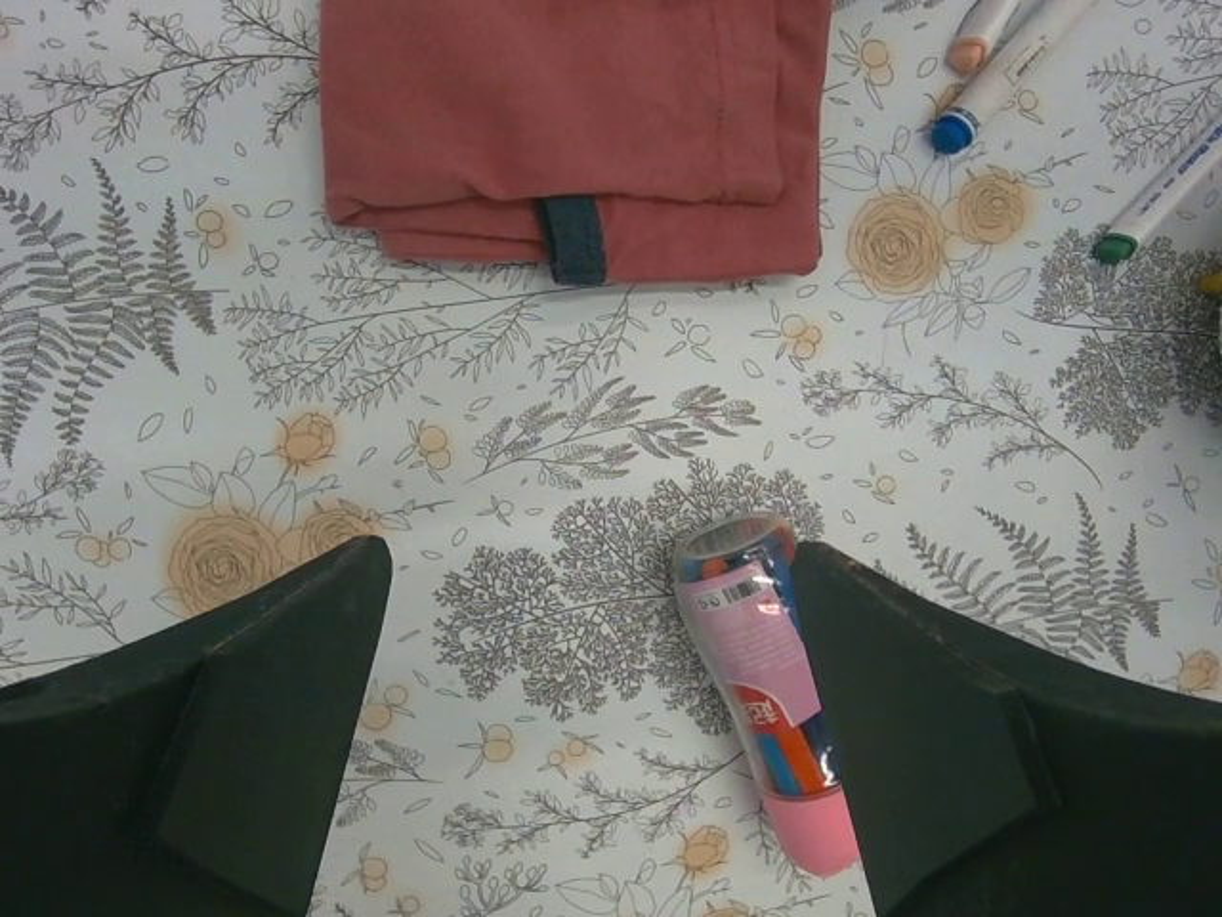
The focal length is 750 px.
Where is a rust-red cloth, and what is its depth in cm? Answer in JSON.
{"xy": [472, 109], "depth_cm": 23.8}
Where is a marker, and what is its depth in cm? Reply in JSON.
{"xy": [1045, 29], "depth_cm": 27.2}
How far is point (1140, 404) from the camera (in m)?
0.300
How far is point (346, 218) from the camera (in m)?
0.252
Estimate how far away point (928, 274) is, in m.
0.288
